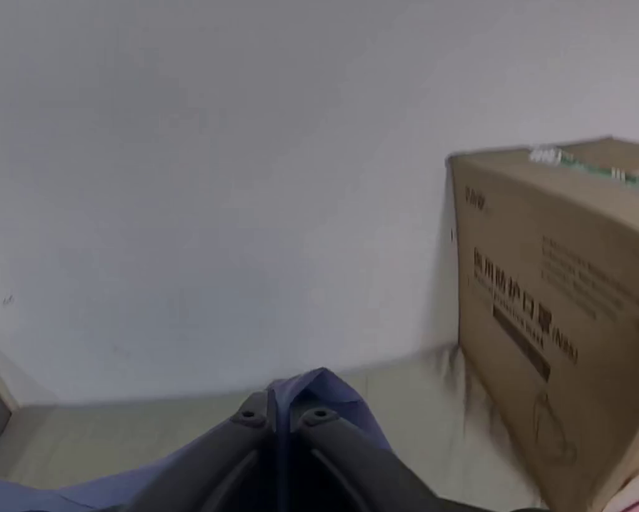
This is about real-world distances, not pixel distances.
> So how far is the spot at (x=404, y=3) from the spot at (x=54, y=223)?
A straight line from the spot at (x=404, y=3) to the spot at (x=54, y=223) would be 38.5 in long.
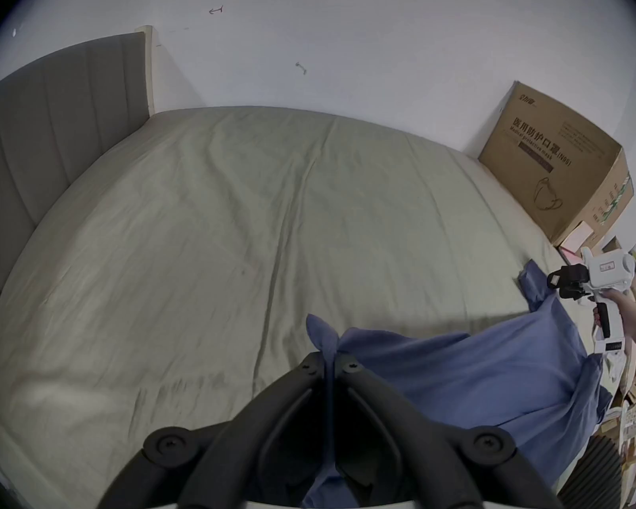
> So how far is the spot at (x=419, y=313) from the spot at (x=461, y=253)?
A straight line from the spot at (x=419, y=313) to the spot at (x=461, y=253) would be 6.7 in long.
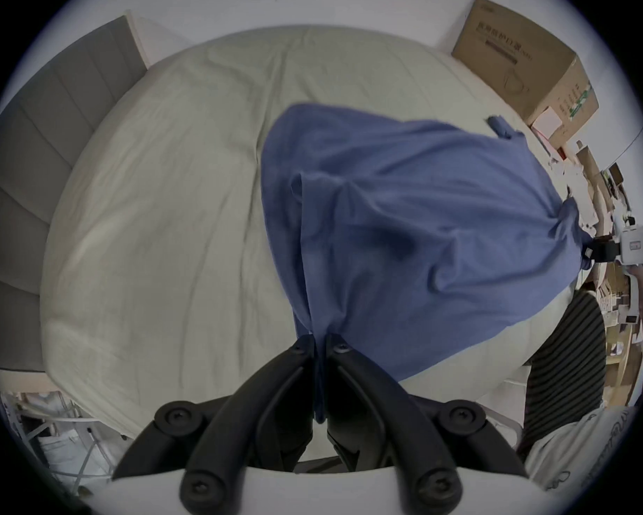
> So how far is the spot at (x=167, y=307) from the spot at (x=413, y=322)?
A straight line from the spot at (x=167, y=307) to the spot at (x=413, y=322) would be 8.6 in long.
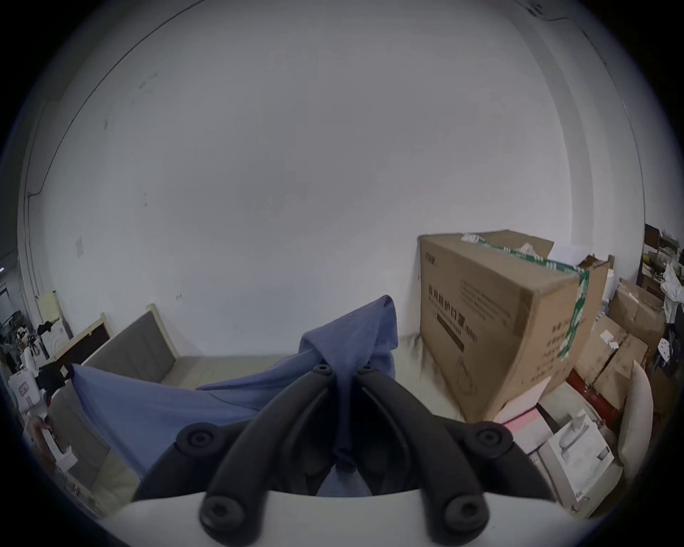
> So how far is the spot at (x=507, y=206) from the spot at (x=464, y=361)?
A straight line from the spot at (x=507, y=206) to the spot at (x=464, y=361) would be 32.0 in long.
